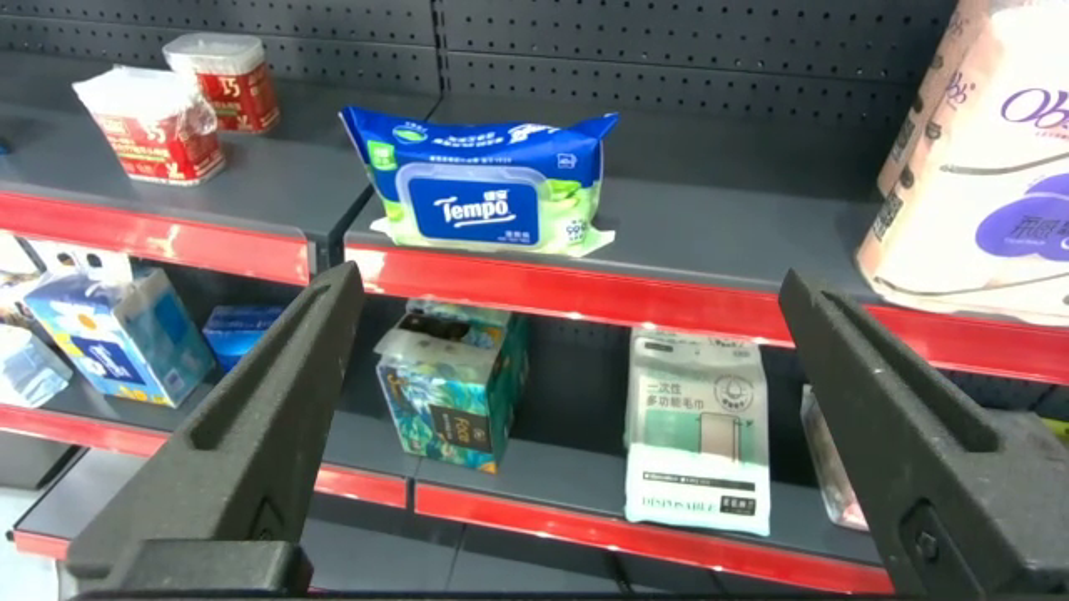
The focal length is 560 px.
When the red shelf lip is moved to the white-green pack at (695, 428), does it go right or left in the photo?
left
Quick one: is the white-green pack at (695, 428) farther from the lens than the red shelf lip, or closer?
farther
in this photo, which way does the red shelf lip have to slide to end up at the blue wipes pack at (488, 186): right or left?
left
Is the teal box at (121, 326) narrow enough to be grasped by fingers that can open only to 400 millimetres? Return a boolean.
True
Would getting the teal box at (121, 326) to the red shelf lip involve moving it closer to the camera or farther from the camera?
closer
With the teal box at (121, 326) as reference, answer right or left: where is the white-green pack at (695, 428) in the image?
right
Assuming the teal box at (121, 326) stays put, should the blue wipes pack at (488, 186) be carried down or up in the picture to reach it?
down
